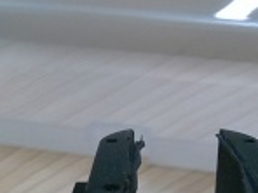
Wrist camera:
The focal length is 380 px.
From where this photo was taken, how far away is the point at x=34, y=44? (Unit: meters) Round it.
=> 0.21m
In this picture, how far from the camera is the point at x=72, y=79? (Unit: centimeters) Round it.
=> 19cm
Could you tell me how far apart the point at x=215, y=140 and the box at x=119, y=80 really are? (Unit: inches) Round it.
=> 2in
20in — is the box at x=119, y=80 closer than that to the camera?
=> yes
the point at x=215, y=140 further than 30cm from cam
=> no
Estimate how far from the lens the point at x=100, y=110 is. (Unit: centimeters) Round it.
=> 18cm
